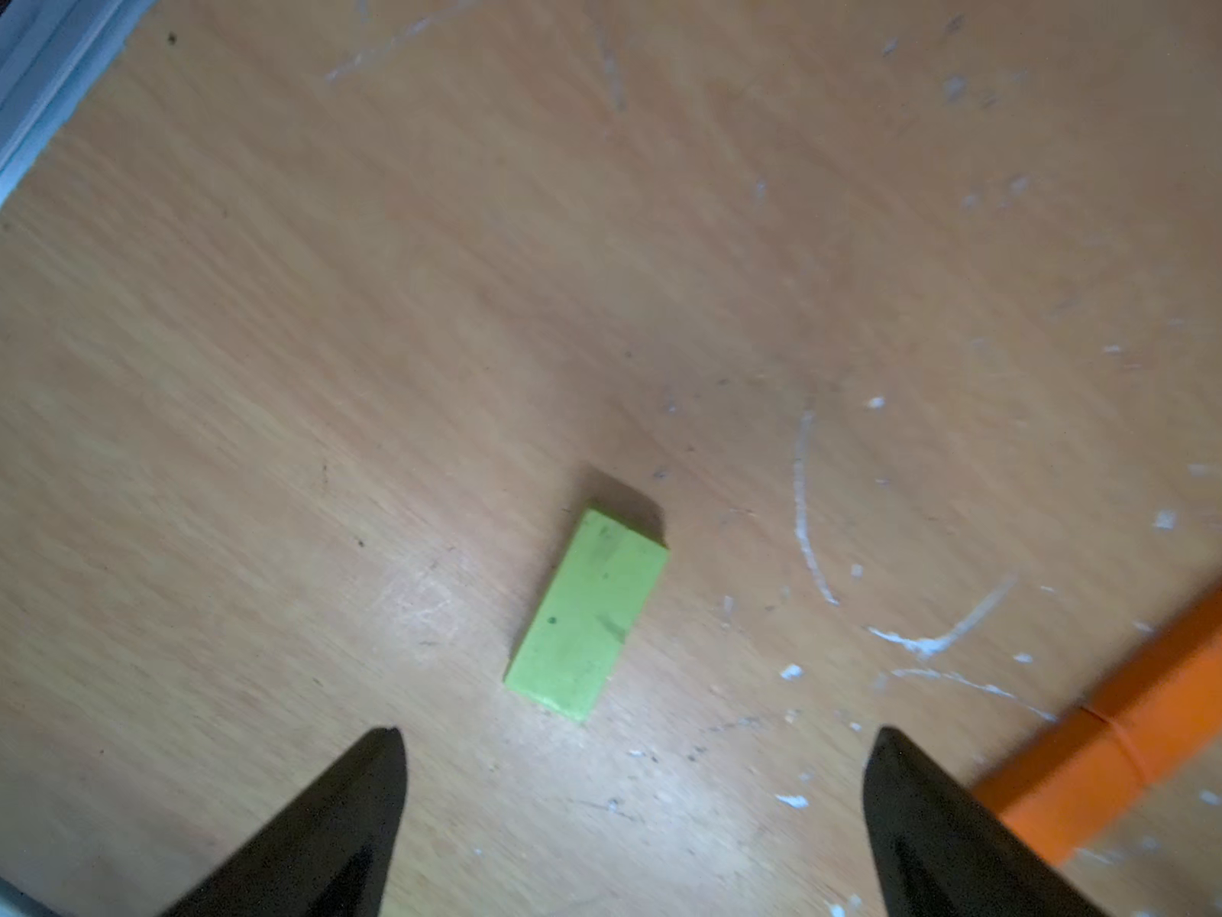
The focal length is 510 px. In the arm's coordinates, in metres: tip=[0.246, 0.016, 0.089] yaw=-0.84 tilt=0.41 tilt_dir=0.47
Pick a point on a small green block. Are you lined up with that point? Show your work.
Small green block: at (612, 562)
Where the gripper would land: (596, 612)
Error right in the image ~ 0.006 m
Error up in the image ~ 0.016 m
Image right, in the arm's axes = (cos(yaw), sin(yaw)) = (cos(-0.84), sin(-0.84)) = (0.667, -0.745)
Image up, in the arm's axes = (-sin(yaw), cos(yaw)) = (0.745, 0.667)
Move = error right * image right + error up * image up = 0.006 * (0.667, -0.745) + 0.016 * (0.745, 0.667) = (0.016, 0.006) m
Goal = tip + move = (0.246, 0.016) + (0.016, 0.006) = (0.262, 0.022) m
Distance to move = sqrt(0.016**2 + 0.006**2) = 0.017 m
Lined up (within 0.02 m)? 0.017 < 0.02, so yes
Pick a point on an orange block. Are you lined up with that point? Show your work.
Orange block: at (1071, 781)
Where the gripper would land: (596, 612)
Error right in the image ~ 0.171 m
Error up in the image ~ -0.063 m
Image right, in the arm's axes = (cos(yaw), sin(yaw)) = (cos(-0.84), sin(-0.84)) = (0.667, -0.745)
Image up, in the arm's axes = (-sin(yaw), cos(yaw)) = (0.745, 0.667)
Move = error right * image right + error up * image up = 0.171 * (0.667, -0.745) + (-0.063) * (0.745, 0.667) = (0.067, -0.169) m
Goal = tip + move = (0.246, 0.016) + (0.067, -0.169) = (0.313, -0.153) m
Distance to move = sqrt(0.067**2 + (-0.169)**2) = 0.182 m
Lined up (within 0.02 m)? 0.182 >= 0.02, so no
